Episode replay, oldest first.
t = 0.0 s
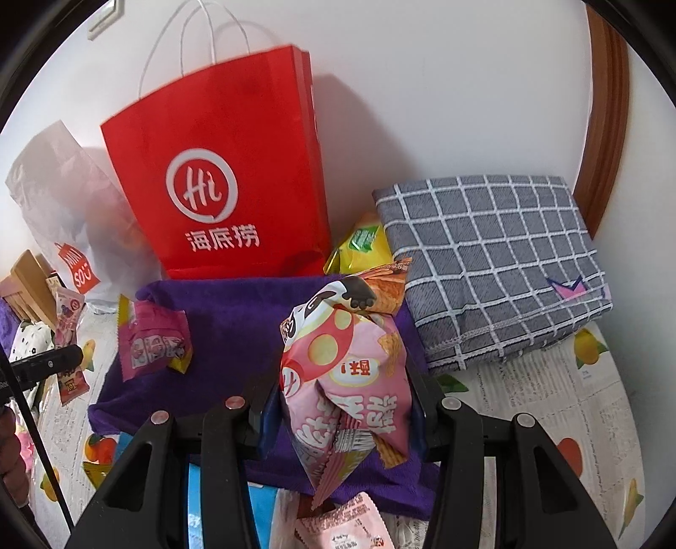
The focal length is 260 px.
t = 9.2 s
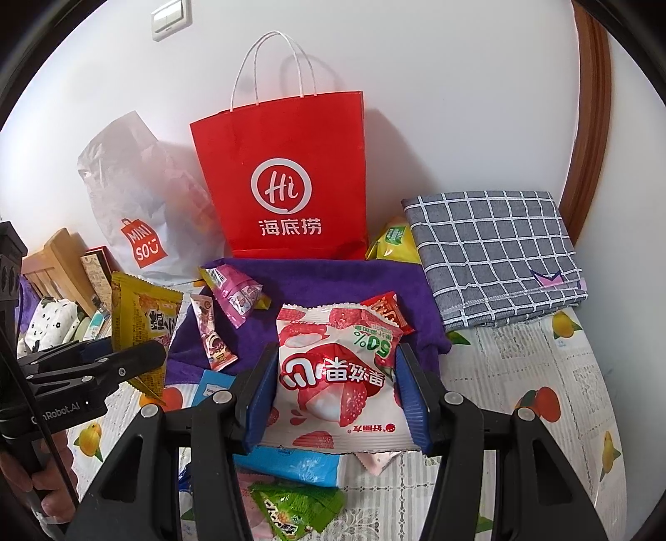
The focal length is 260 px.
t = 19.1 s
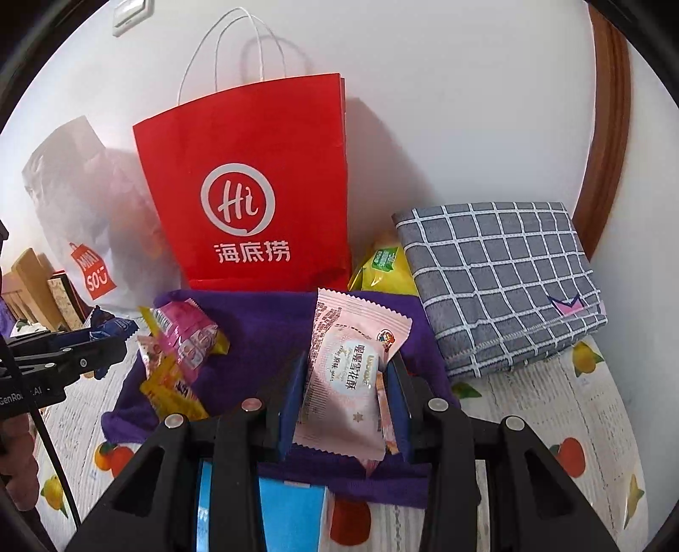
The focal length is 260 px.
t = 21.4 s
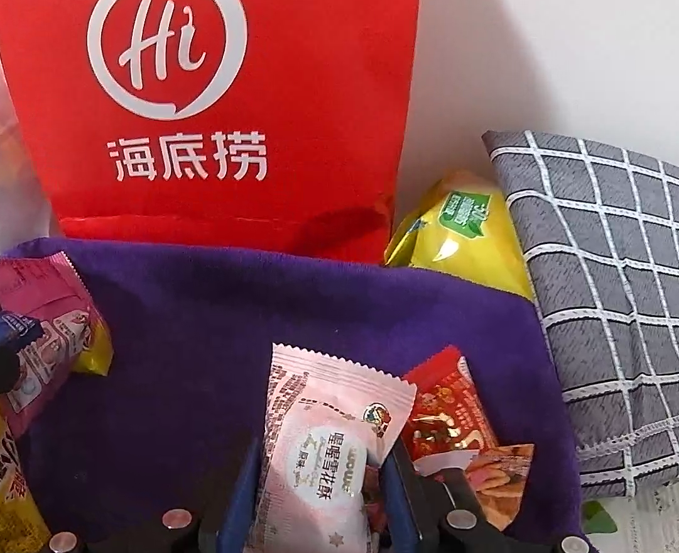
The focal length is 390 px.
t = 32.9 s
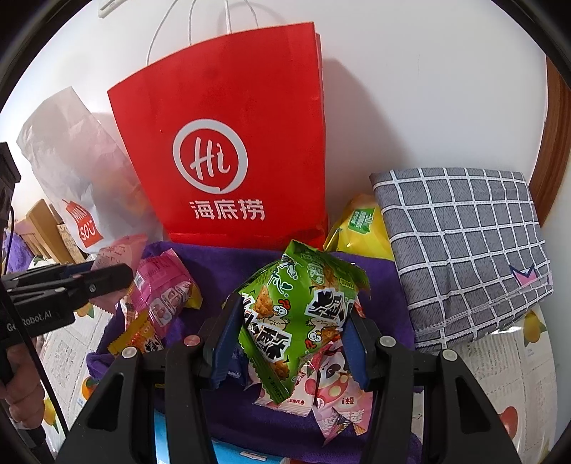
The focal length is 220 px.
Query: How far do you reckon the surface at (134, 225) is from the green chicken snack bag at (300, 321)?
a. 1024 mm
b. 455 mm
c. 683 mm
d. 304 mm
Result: d
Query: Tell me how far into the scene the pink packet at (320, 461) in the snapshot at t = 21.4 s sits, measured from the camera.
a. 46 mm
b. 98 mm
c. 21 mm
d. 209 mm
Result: b
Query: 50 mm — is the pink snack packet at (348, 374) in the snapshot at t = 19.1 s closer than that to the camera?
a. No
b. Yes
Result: a
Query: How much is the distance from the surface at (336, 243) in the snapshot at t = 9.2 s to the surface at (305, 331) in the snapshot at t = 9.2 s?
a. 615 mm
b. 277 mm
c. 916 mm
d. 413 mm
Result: b
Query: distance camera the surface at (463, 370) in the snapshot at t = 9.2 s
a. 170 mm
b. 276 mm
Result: b
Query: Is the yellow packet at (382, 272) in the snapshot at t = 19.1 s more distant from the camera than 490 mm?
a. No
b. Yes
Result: a
